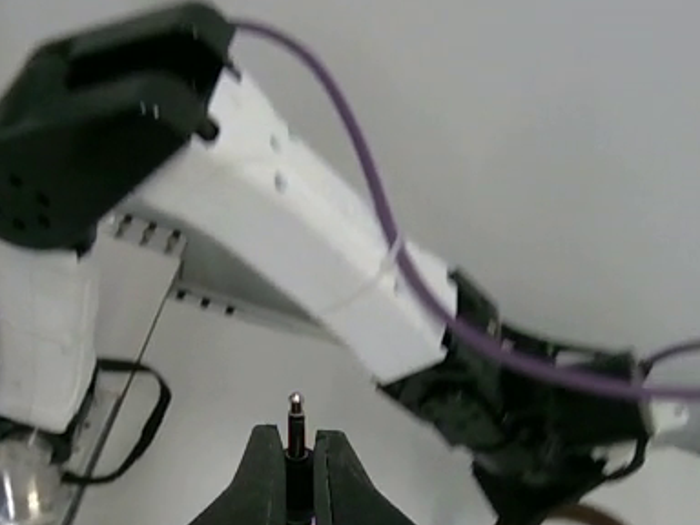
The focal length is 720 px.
farther object (the surface at 175,150 | the surface at 400,423):
the surface at 400,423
the surface at 418,354 camera range:
39.7cm
closer to camera (the surface at 569,110 vs the surface at 287,239):
the surface at 287,239
camera-to-surface at 161,64 distance:
32.8cm
the surface at 276,524 depth estimate:
9.0cm
straight-line distance the surface at 418,354 to the surface at 287,239:
10.6cm
